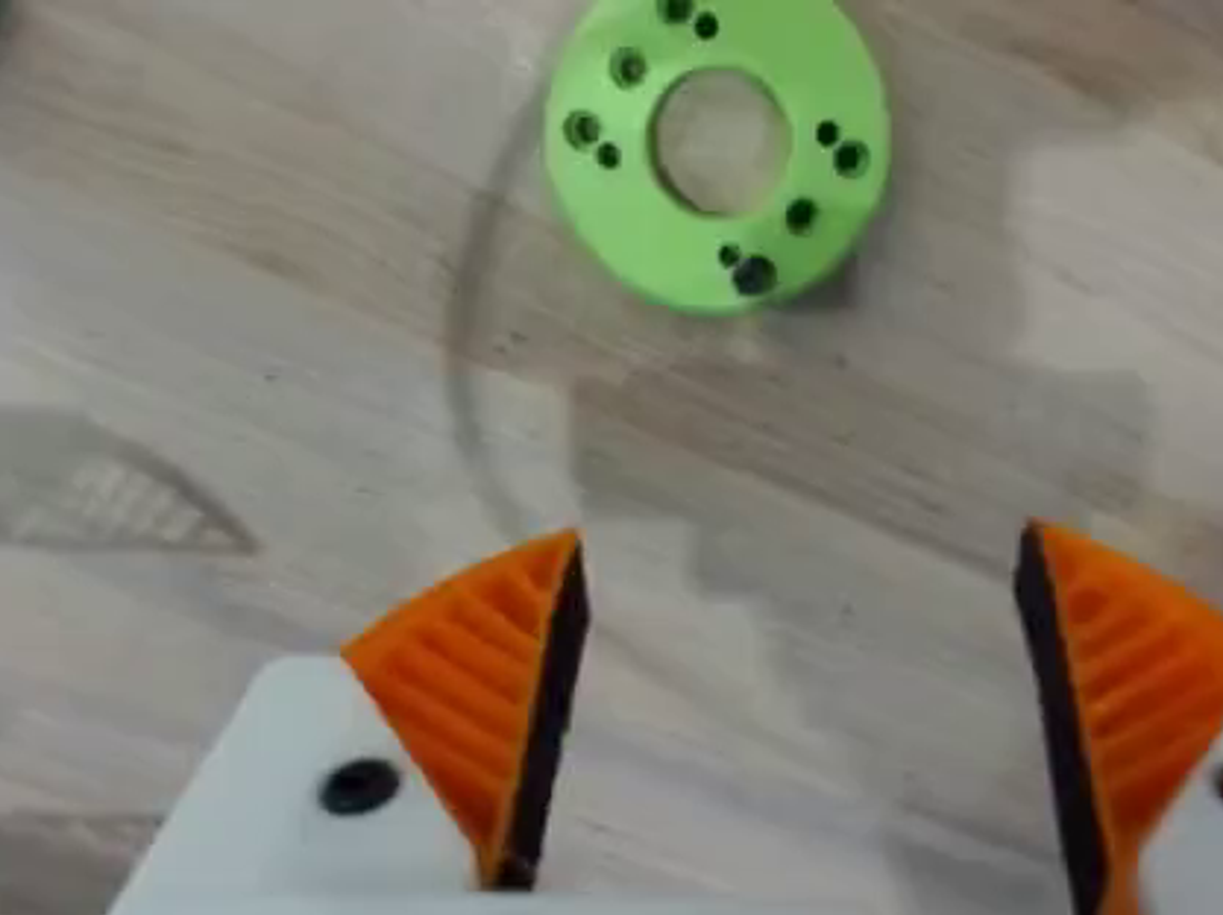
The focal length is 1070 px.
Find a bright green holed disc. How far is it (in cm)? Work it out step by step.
Position in the image: (714, 265)
Opposite edges: (546, 156), (890, 156)
Span in pixels = 890 - 546 = 344 px
Actual span ≈ 8.9 cm
Distance from the camera = focal length × actual span / span in pixels = 1070 × 8.9 / 344 = 27.7 cm
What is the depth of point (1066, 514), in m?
0.338
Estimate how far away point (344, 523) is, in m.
0.328
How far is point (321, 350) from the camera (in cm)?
30.9
